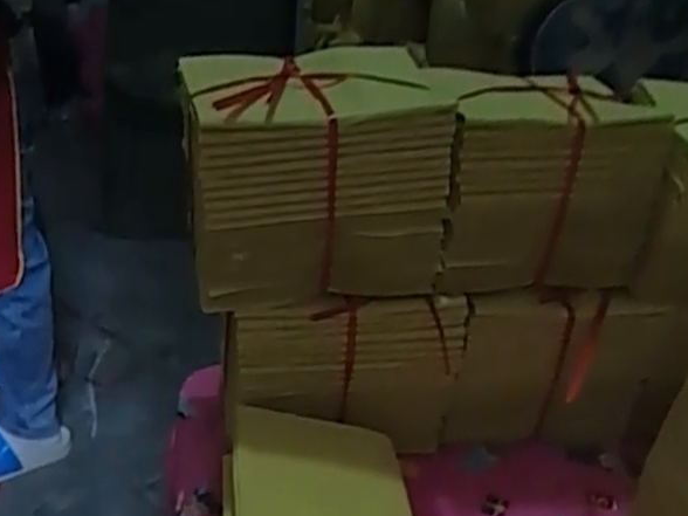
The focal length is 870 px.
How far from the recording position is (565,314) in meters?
0.627

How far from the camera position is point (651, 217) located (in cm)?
61.3

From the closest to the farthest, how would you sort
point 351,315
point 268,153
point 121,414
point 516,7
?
point 268,153 → point 351,315 → point 516,7 → point 121,414

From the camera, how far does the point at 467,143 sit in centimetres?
54.7

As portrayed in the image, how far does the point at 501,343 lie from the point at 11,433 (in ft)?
3.988

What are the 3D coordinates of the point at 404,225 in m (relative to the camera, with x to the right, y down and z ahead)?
(0.039, -0.021, 0.556)

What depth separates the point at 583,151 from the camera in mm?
578

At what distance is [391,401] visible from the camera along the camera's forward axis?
62.1 cm

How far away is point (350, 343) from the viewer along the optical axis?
1.934 ft

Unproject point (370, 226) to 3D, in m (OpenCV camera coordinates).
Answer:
(0.017, -0.020, 0.549)

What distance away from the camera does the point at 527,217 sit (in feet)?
1.932

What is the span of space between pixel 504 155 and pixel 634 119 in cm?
9.9

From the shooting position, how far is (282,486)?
0.516 m

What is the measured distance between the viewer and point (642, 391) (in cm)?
66.5

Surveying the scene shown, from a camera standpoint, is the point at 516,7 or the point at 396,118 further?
the point at 516,7

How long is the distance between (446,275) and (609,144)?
0.139 metres

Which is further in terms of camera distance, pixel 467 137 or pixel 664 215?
pixel 664 215

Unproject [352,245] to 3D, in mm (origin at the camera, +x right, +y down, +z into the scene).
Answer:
(6, -8, 552)

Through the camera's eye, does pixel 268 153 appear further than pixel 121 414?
No

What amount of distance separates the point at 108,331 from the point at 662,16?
1.438 metres

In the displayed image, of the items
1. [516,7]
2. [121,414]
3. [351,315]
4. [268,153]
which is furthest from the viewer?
[121,414]

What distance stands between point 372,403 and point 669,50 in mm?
902

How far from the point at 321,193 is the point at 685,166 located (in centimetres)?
25.9
